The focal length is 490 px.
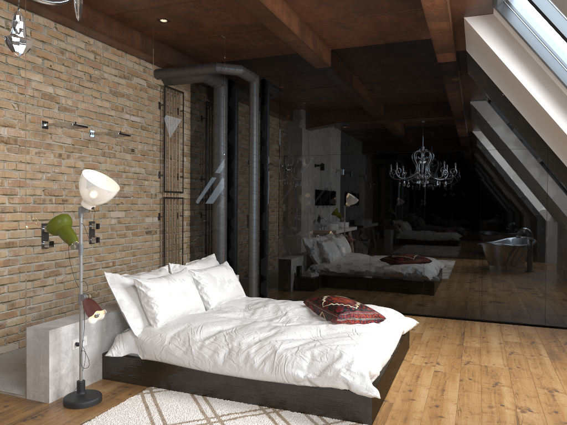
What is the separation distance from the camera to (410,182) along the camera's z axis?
6038 millimetres

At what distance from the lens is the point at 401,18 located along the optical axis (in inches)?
208

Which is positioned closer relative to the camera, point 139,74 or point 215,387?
point 215,387

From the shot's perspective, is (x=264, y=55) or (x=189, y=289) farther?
(x=264, y=55)

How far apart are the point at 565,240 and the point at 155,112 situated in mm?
4581

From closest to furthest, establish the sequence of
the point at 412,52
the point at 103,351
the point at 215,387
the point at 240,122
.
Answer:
the point at 215,387
the point at 103,351
the point at 412,52
the point at 240,122

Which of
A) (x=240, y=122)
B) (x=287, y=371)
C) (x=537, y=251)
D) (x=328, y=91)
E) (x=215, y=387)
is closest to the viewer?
(x=287, y=371)

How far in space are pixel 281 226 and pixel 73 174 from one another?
3.35 m

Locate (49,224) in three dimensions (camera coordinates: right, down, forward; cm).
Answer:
(-160, 8, 337)

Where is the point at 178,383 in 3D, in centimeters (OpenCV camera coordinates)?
(-76, 123, 352)

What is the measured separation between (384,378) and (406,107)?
3690 millimetres

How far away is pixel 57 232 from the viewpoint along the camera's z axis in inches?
133

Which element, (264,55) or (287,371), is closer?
(287,371)

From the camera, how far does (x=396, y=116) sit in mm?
6083

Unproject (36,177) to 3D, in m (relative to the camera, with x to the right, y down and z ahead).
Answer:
(-1.73, -0.25, 3.43)

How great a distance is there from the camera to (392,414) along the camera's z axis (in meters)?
3.19

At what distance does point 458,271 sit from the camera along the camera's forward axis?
19.2 feet

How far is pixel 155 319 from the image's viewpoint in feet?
12.3

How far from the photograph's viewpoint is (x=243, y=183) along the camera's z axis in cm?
688

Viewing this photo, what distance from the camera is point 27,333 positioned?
133 inches

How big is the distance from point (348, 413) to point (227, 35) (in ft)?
14.8

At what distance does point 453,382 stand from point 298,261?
122 inches

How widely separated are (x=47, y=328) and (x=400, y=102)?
182 inches
